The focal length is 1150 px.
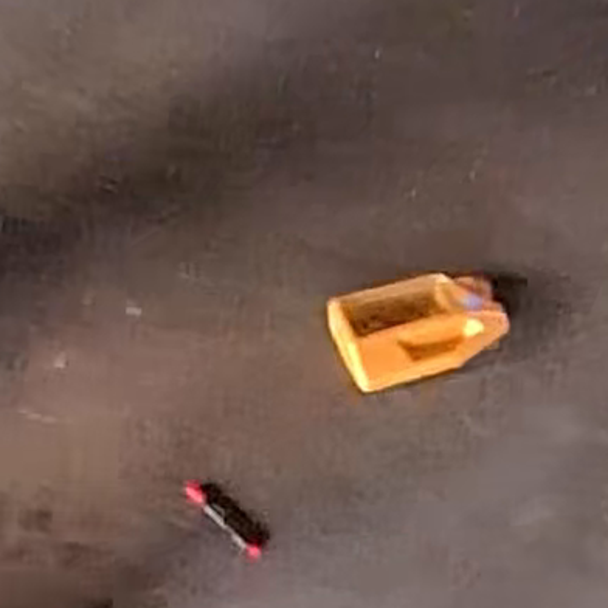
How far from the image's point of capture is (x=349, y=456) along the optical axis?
1631 mm

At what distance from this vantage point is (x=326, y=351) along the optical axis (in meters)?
1.653

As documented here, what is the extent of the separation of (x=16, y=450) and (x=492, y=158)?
0.866 metres

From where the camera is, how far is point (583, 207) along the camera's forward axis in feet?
5.796

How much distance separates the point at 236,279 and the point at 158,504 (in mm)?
540

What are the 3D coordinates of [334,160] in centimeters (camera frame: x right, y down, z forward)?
(5.0, -22.8, 188.8)

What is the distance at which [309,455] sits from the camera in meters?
1.643

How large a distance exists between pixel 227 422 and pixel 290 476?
4.85 inches

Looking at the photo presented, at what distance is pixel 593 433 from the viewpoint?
159.2 centimetres

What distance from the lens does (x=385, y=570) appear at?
1.489 m

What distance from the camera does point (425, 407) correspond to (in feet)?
5.281

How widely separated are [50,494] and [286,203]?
611 mm

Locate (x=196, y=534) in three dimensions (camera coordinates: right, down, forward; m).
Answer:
(-0.144, 0.306, 1.530)

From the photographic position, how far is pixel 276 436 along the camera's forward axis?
164.9cm

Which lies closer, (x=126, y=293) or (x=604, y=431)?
(x=604, y=431)

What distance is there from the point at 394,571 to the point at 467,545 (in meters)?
0.141

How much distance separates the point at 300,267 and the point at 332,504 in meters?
0.465

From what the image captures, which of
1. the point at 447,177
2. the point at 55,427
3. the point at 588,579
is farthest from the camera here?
the point at 447,177

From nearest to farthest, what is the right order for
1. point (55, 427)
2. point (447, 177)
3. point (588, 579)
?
point (588, 579), point (55, 427), point (447, 177)

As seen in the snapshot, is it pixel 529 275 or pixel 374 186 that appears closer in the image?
pixel 529 275

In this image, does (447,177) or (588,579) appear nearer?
(588,579)

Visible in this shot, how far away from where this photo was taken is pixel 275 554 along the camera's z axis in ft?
4.986

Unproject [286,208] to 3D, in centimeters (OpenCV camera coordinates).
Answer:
(-2.8, -15.4, 191.8)
